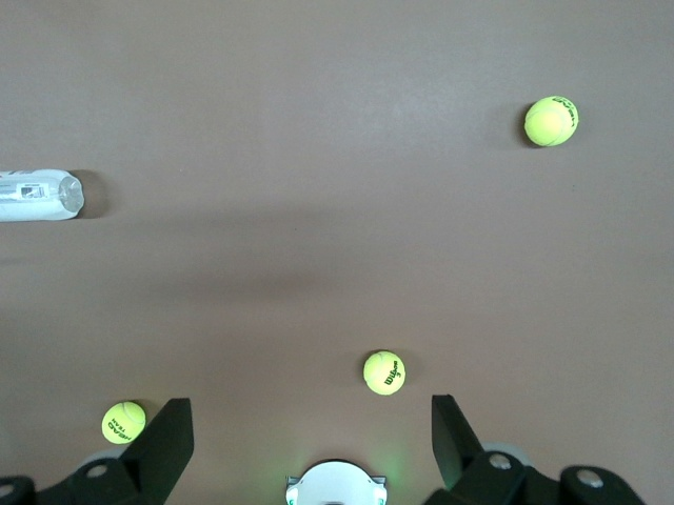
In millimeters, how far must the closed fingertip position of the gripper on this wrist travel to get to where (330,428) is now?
631

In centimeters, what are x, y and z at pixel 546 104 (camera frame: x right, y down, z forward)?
(28.2, -20.5, 55.2)

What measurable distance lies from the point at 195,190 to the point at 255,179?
97 millimetres

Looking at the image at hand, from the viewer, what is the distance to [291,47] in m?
0.576

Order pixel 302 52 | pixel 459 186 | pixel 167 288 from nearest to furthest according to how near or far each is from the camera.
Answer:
1. pixel 302 52
2. pixel 459 186
3. pixel 167 288

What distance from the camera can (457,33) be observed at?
1.858 ft

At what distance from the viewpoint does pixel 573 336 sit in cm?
68.2

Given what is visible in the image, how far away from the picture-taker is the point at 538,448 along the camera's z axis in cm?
74.0

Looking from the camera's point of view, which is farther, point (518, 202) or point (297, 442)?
point (297, 442)

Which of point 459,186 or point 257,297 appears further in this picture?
point 257,297

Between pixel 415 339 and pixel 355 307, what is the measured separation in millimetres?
117

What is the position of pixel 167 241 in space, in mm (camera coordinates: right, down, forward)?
(-276, -21, 655)

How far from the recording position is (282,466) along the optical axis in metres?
0.763

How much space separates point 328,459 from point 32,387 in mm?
553

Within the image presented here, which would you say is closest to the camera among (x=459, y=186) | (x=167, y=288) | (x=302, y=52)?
(x=302, y=52)

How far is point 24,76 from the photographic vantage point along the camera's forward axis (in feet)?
1.951

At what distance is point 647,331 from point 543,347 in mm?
171

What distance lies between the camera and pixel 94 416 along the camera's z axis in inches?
29.22

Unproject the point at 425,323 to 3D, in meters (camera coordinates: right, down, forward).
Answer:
(0.145, 0.116, 0.682)

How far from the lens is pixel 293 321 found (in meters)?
0.686

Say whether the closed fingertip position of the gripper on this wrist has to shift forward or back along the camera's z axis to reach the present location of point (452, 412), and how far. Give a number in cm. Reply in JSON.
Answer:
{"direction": "back", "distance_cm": 3.2}

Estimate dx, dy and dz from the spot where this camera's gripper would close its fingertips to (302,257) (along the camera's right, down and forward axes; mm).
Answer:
(-48, -55, 493)

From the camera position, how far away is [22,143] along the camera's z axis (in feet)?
2.034

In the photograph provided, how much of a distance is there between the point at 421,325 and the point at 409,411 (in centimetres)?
16.9

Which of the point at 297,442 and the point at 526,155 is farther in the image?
the point at 297,442

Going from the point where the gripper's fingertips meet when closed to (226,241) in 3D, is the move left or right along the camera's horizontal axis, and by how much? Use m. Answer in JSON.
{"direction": "left", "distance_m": 0.169}

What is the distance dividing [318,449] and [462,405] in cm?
27.6
